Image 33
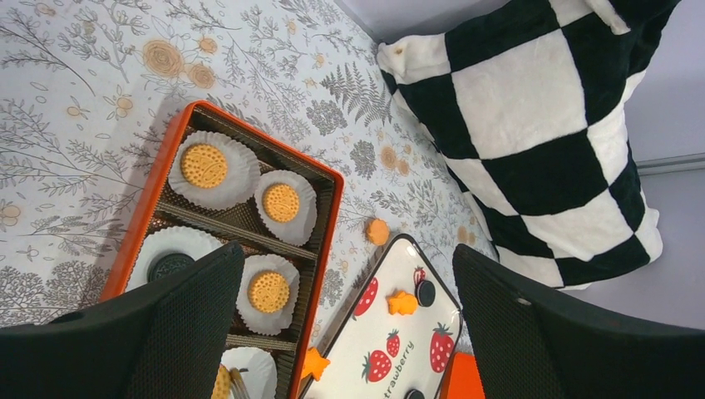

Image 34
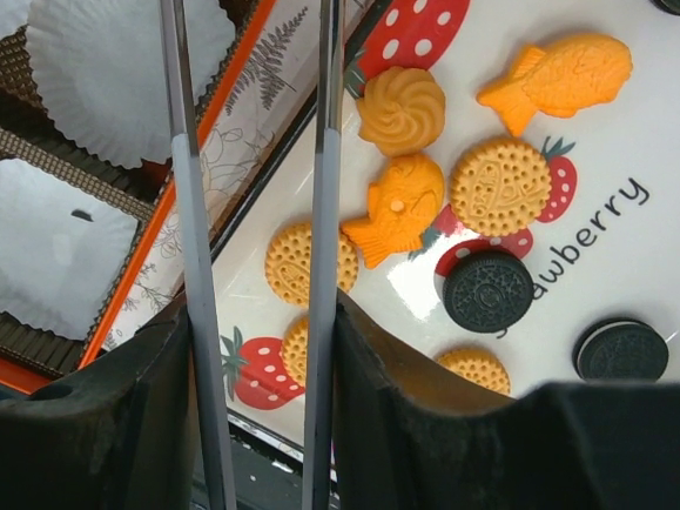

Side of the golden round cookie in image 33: left.
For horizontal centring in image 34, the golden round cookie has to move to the left.
